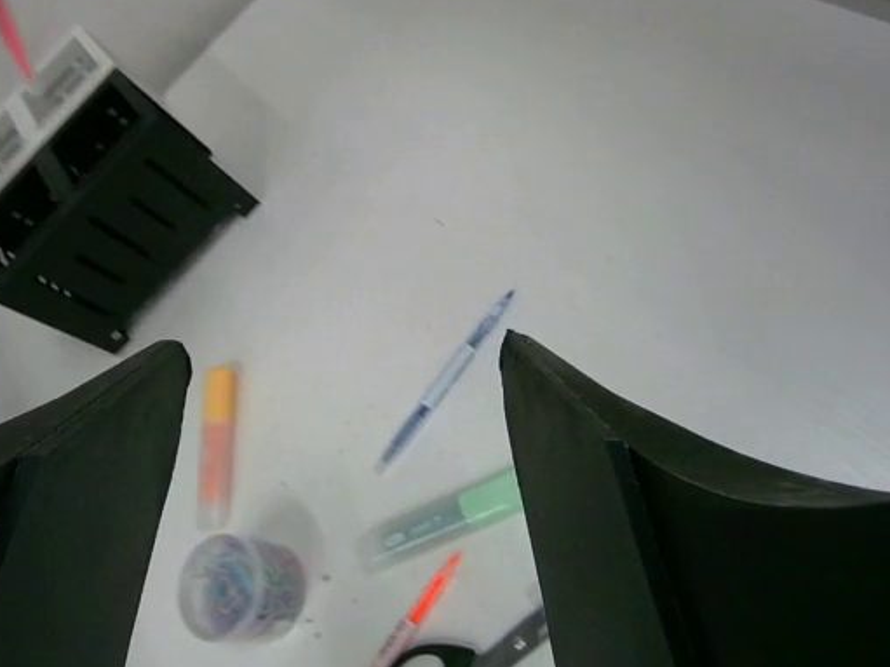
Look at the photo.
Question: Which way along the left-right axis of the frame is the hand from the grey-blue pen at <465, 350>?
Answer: left

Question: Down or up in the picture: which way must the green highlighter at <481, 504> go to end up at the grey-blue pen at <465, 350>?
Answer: up

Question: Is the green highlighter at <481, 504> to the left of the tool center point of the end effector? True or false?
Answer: false

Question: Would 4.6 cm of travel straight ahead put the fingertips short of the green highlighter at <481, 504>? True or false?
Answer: true

